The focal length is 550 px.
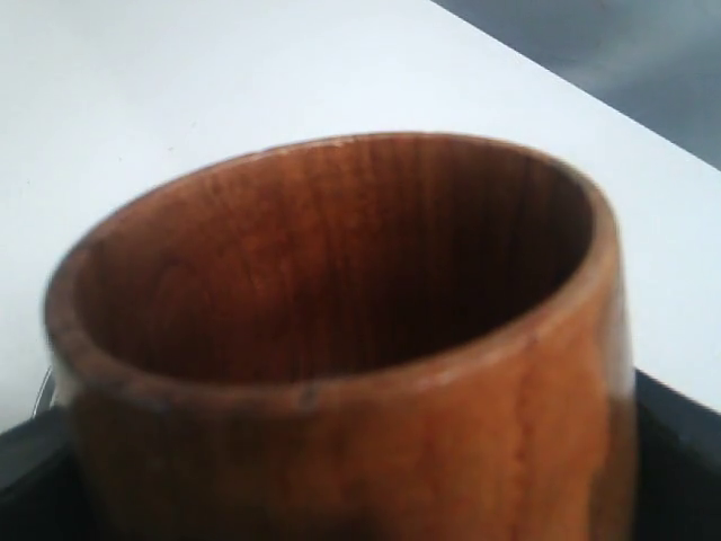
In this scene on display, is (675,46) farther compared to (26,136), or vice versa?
(675,46)

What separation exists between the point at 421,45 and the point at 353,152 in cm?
39.9

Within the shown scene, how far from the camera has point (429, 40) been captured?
0.478 metres

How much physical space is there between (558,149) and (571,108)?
0.150 feet

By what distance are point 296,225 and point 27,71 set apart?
501 mm

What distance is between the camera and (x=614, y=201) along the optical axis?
35.0cm

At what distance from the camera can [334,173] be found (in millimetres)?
111

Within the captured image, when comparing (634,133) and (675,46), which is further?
(675,46)

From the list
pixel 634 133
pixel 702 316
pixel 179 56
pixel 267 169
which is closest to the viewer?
pixel 267 169

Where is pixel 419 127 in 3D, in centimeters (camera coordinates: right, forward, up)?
(4.4, 40.9, 8.9)

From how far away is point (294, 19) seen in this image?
1.695ft

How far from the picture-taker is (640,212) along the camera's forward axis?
0.343 metres

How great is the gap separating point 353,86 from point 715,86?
1.170ft

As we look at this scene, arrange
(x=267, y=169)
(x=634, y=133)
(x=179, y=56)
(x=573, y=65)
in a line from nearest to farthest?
(x=267, y=169) < (x=634, y=133) < (x=179, y=56) < (x=573, y=65)

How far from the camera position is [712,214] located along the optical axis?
13.27 inches

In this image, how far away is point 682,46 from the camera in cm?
53.8

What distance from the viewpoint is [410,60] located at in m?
0.461

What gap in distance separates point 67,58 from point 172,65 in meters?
0.106

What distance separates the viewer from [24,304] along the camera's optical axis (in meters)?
0.338

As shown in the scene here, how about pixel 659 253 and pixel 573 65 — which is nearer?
pixel 659 253

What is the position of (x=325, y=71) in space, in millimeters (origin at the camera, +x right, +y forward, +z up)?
(-29, 462, 147)

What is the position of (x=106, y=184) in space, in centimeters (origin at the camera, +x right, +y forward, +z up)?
(-18.0, 39.8, 4.6)

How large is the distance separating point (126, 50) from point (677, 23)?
1.683 feet
